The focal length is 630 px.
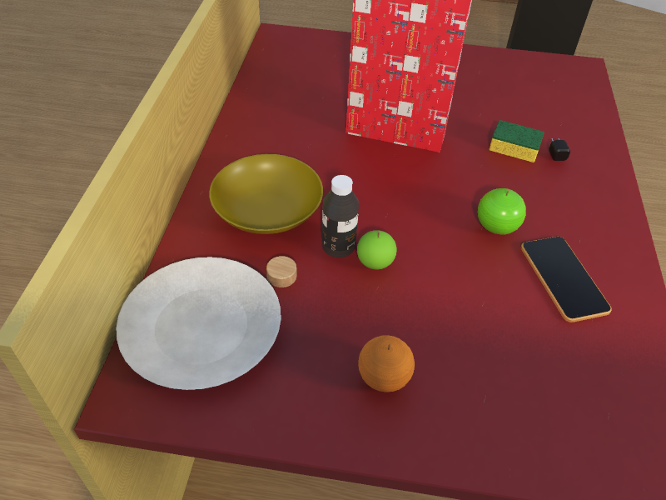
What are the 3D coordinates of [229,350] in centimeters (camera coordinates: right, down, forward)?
(-14.2, 13.8, 85.9)

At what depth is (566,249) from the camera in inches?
39.40

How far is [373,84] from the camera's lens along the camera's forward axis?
1.105 meters

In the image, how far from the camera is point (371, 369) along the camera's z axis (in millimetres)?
789

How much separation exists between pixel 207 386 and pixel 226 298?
0.156 metres

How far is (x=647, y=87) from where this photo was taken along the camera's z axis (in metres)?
2.485

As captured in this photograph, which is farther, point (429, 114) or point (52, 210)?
point (52, 210)

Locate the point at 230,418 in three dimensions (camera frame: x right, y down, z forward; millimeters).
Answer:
(-131, 214, 796)

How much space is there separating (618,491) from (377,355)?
1.072ft

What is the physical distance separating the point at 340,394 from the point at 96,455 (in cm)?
35.5

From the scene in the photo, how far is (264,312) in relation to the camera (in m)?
0.892

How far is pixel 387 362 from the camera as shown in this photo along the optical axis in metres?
0.784

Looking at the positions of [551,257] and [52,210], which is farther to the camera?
[52,210]

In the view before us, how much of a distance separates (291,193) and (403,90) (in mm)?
267

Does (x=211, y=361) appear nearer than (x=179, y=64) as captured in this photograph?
Yes

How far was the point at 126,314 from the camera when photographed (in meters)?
0.876

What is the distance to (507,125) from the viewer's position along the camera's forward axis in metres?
1.175

